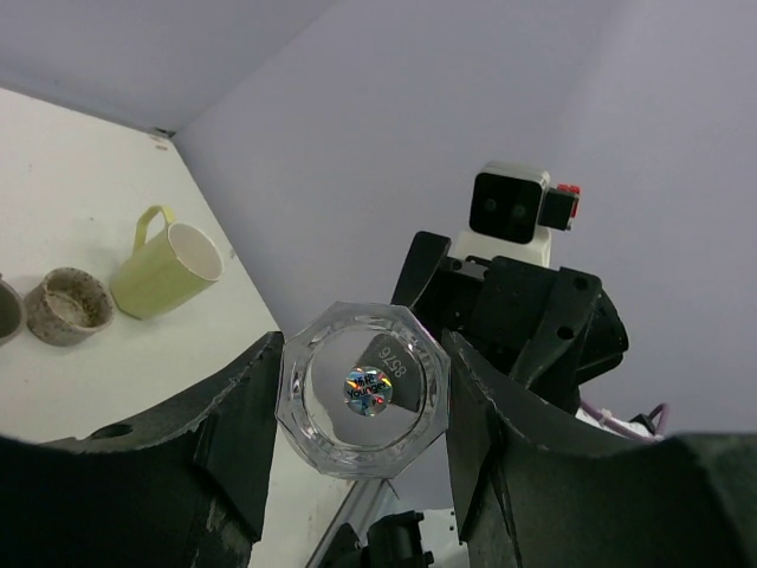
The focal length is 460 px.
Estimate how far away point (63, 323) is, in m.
0.420
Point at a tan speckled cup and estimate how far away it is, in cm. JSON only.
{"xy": [70, 305], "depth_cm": 47.0}
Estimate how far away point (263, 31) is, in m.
0.774
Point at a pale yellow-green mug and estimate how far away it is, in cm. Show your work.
Location: (167, 270)
Opposite edges: (132, 316), (194, 227)
Apparent size = √((194 − 132)² + (316 − 227)²) = 108 px
Real size ≈ 12.7 cm
Distance from the camera = focal length × real size / apparent size = 460 × 12.7 / 108 = 54.1 cm
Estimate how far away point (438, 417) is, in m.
0.126
